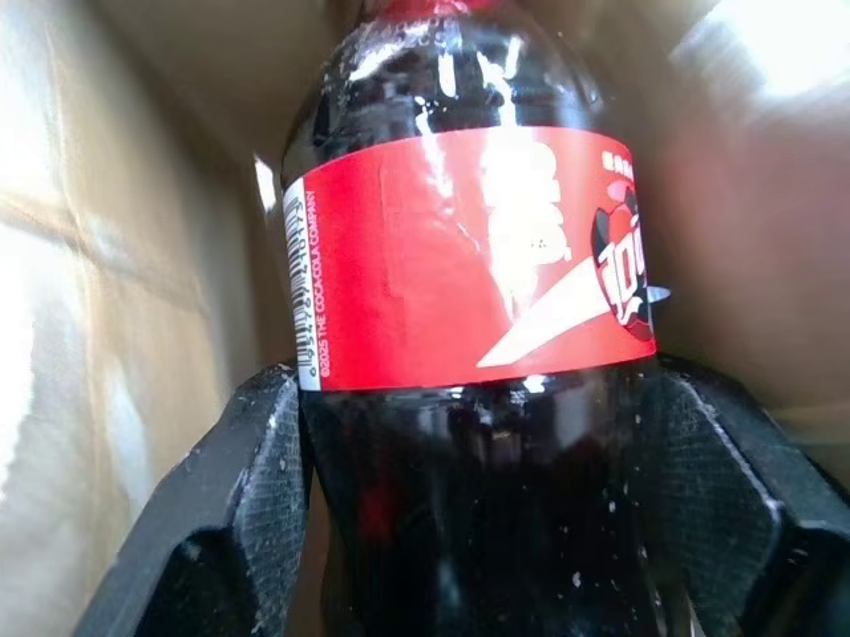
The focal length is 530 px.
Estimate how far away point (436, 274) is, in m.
0.07
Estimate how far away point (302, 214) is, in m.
0.08
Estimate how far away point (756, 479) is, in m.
0.06
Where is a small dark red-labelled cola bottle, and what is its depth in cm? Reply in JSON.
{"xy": [476, 344], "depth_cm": 6.8}
